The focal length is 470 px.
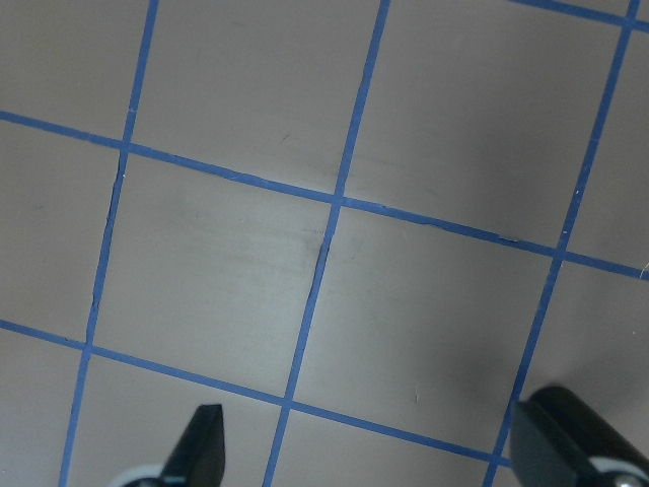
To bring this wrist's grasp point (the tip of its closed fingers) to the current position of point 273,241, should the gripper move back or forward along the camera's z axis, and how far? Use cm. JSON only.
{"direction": "forward", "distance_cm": 35.5}

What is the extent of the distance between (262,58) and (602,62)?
1.137 ft

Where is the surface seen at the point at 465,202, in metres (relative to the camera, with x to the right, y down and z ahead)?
(0.144, -0.042, 0.494)

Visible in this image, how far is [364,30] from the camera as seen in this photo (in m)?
0.484

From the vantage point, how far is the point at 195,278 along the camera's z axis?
0.526 meters

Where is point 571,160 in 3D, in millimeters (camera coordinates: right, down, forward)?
(249, -84, 482)

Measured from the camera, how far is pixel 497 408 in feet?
1.690

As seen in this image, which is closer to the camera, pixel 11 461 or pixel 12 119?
pixel 12 119

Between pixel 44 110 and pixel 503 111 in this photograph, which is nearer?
pixel 503 111

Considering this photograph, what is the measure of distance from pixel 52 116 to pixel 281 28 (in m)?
0.272

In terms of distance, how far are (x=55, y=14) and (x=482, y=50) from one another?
45.7 cm

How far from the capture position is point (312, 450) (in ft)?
1.764

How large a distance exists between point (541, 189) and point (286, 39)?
0.308m

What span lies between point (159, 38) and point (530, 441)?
1.701 feet

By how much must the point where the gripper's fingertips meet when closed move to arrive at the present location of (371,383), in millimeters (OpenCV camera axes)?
(36, 98, 363)

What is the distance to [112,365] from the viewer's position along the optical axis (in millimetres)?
546

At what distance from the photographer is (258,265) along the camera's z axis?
51.9cm

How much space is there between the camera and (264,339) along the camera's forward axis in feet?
1.732

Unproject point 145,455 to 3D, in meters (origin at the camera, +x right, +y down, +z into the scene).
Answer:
(-0.218, 0.252, 0.555)

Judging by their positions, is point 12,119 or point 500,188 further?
point 12,119

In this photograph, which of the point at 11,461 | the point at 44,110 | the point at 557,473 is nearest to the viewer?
the point at 557,473

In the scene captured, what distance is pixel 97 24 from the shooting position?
1.656ft

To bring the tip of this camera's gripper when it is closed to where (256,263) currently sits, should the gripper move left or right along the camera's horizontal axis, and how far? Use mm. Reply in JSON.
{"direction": "left", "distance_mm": 93}

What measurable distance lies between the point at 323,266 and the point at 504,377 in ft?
0.759

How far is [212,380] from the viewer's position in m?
0.538

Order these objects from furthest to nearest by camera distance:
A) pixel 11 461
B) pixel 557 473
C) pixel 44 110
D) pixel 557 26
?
pixel 11 461
pixel 44 110
pixel 557 26
pixel 557 473

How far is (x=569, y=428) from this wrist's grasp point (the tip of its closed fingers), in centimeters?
36.3
